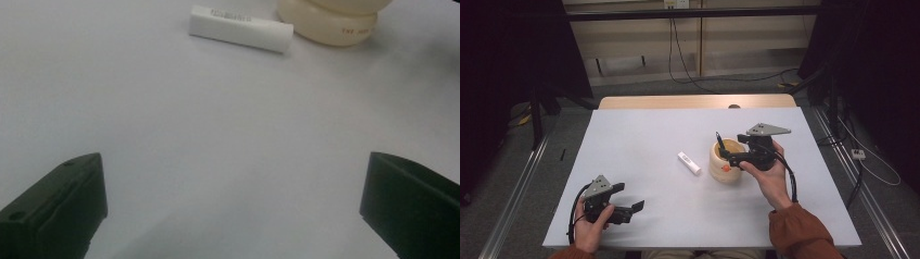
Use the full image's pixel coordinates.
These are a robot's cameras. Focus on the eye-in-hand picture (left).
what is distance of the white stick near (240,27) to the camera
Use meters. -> 0.244 m
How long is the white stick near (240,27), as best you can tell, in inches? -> 3.4 in
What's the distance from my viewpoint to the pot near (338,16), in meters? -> 0.259 m
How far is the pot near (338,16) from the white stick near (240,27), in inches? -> 3.6 in
